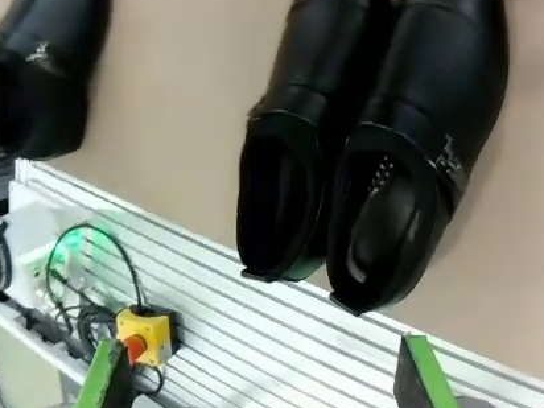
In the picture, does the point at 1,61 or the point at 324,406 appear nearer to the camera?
the point at 1,61

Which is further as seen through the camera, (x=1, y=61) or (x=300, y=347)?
(x=300, y=347)

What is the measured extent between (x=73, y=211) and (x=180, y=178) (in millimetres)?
406

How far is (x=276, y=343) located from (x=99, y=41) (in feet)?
1.461

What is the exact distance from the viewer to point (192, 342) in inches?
27.88

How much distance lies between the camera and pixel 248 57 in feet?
1.353

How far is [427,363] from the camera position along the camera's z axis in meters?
0.116

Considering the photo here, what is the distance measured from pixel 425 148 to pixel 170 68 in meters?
0.286

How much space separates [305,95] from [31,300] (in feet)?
2.315

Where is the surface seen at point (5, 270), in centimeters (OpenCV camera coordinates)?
(-45.2, 11.0, 72.2)

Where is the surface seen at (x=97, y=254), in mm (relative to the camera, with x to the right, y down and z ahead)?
(-299, 85, 779)

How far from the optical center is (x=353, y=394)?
1.919ft

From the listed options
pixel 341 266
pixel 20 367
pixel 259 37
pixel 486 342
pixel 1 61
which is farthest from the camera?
pixel 20 367

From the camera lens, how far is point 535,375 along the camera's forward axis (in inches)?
13.12

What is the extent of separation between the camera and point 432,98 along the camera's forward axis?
0.275 meters

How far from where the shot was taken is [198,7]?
0.428 m

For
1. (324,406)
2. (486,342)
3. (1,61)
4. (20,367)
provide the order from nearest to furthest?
(486,342) < (1,61) < (324,406) < (20,367)

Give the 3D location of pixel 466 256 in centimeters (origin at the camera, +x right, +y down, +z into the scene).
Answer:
(15.2, 4.0, 35.0)

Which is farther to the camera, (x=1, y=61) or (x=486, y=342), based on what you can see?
(x=1, y=61)

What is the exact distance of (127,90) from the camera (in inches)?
19.38

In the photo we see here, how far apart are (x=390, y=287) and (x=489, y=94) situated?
0.142 meters

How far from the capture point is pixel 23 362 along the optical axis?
36.09 inches

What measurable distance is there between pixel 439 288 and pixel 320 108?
0.177 m
